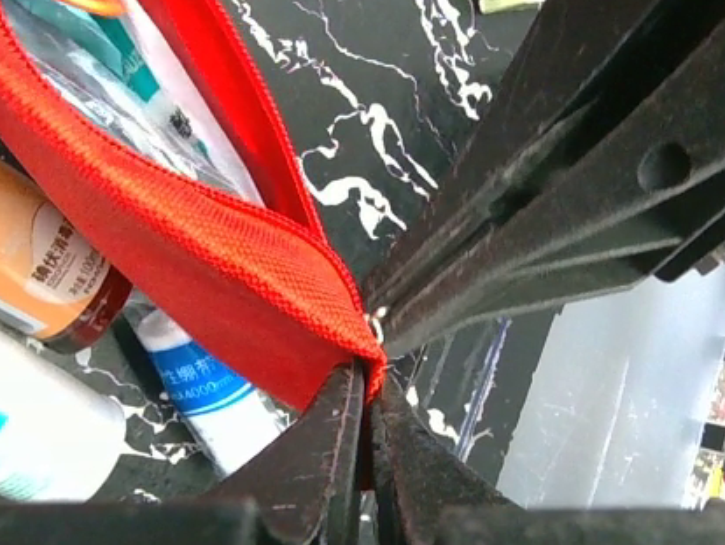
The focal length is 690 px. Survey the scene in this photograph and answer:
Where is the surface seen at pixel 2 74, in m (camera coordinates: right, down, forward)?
(-0.066, -0.036, 0.128)

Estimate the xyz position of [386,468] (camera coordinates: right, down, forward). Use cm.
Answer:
(0.3, 2.6, 9.0)

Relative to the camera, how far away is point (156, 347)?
0.859ft

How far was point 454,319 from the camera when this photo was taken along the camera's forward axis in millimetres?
156

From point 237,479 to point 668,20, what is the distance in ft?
0.356

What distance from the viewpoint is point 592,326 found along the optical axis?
1.812ft

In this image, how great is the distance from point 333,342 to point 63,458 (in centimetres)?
13.4

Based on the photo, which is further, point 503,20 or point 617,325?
point 617,325

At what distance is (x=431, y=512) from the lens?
7.4 centimetres

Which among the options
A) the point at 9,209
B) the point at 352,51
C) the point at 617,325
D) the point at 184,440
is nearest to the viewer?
the point at 9,209

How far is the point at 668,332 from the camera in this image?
0.664 m

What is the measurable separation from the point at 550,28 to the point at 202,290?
0.085 metres

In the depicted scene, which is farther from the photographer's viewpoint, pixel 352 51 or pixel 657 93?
pixel 352 51

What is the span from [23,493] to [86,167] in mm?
138

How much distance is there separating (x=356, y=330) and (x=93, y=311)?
126 millimetres

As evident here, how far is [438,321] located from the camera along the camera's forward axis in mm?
153

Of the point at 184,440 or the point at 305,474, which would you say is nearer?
the point at 305,474

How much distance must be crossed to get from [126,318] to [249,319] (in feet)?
0.474

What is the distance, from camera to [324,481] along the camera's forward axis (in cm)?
8.5

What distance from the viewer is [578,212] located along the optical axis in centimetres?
13.2

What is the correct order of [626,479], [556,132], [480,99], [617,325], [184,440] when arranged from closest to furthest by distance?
[556,132] → [184,440] → [480,99] → [617,325] → [626,479]

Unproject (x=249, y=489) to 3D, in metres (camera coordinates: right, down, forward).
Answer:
(-0.014, 0.026, 0.082)

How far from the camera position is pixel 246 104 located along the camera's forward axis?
0.155 metres
